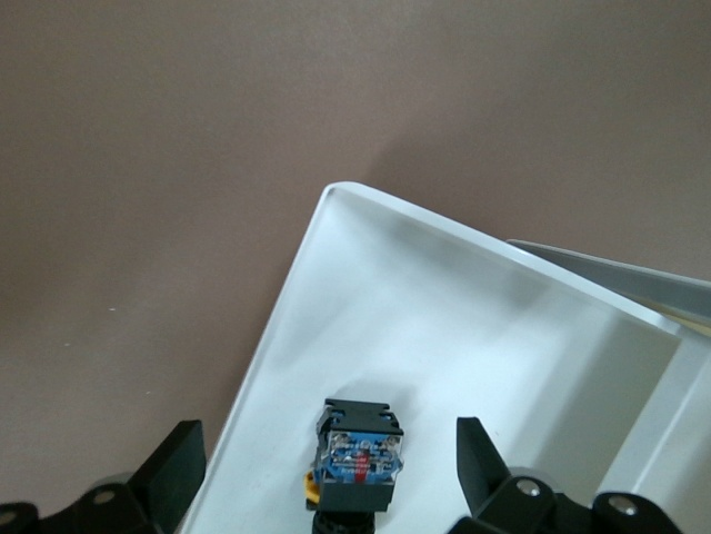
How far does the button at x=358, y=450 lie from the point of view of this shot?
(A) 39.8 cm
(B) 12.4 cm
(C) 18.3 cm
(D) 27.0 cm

C

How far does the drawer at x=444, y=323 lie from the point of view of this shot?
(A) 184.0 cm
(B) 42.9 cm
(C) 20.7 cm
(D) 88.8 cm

C

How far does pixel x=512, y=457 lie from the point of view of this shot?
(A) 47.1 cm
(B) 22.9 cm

B

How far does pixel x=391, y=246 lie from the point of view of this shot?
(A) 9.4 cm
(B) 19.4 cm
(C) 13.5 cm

B

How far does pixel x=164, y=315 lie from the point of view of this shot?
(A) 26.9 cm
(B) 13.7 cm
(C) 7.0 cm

A

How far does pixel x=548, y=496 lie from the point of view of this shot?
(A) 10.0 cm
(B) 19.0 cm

A

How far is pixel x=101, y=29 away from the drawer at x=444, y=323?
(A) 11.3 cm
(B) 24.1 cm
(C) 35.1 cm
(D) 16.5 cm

B

